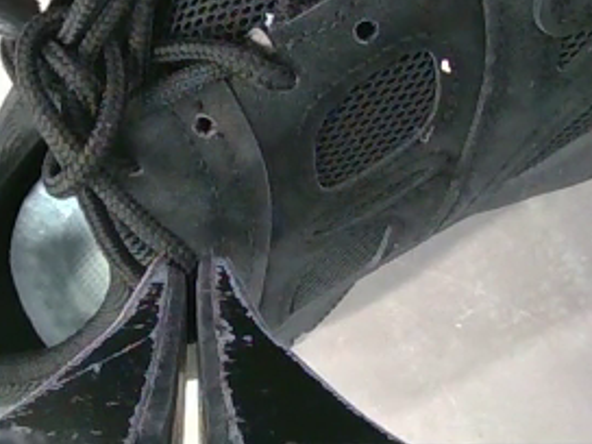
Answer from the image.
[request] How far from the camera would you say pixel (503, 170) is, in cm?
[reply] 17.1
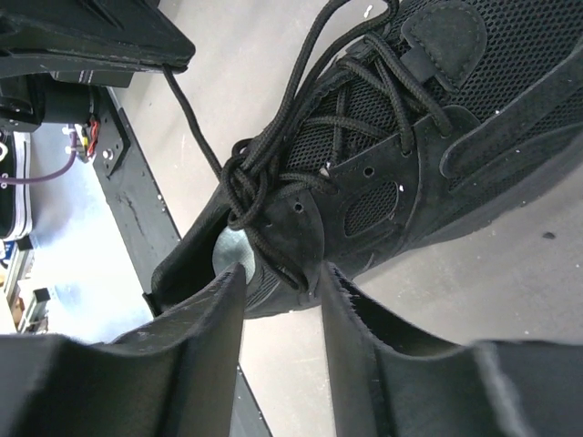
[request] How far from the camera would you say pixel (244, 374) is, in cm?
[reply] 35.3
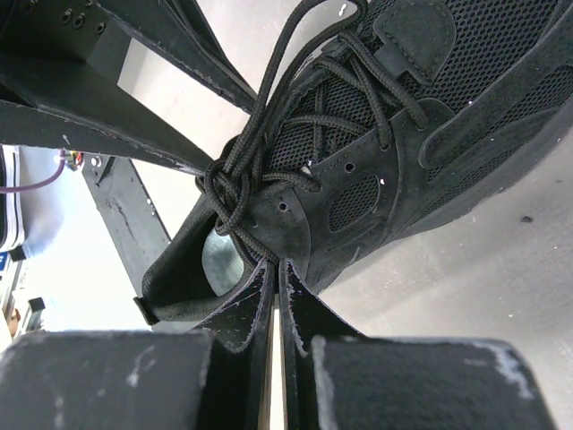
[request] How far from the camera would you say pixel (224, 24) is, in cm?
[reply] 27.9
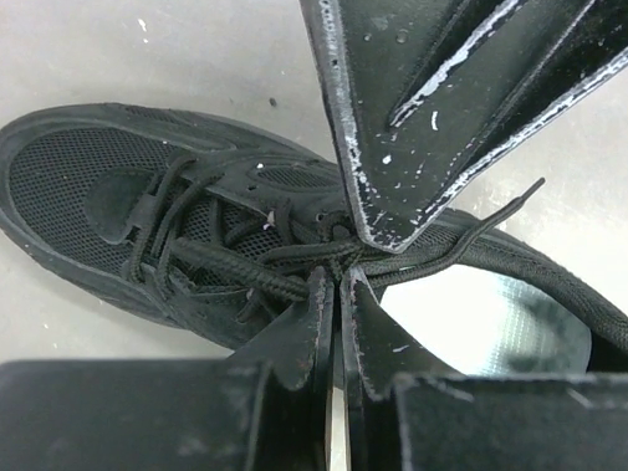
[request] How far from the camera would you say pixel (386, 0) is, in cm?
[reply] 7.8
